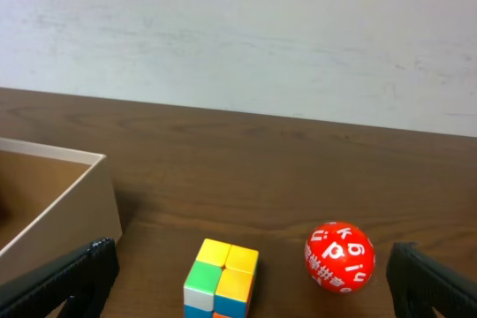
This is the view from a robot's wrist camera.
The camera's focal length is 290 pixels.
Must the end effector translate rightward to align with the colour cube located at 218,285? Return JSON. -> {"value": false}
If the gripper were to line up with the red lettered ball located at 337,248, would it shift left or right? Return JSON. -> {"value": "right"}
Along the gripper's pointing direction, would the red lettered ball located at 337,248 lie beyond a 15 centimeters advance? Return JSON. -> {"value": false}
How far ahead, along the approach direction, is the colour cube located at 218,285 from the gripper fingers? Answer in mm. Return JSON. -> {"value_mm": 82}
